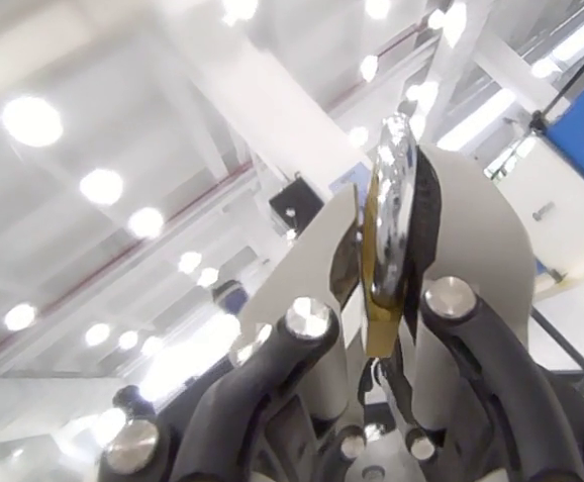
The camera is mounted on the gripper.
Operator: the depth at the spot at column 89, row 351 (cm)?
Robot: 694.4
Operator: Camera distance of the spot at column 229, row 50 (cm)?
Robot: 335.0
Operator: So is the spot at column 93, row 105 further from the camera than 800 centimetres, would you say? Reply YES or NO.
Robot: NO
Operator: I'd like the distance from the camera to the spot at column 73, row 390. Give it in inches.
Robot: 272.0
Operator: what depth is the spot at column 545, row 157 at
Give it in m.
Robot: 3.365
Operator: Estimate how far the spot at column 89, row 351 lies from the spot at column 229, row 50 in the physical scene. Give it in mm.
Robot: 4967
